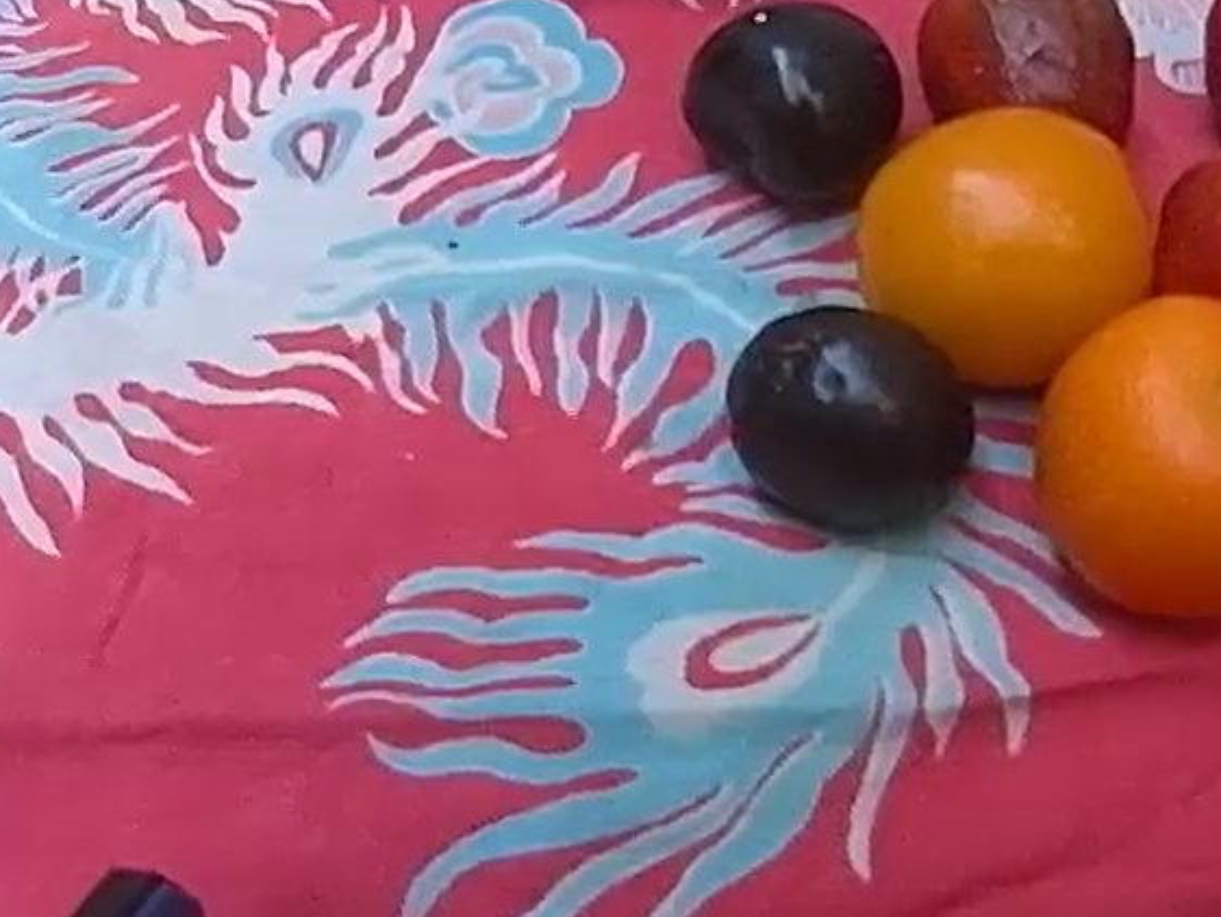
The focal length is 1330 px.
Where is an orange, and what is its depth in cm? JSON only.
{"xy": [1189, 437], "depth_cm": 12.8}
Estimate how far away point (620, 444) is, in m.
0.159
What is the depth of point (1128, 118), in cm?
17.2
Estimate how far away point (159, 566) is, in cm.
15.1
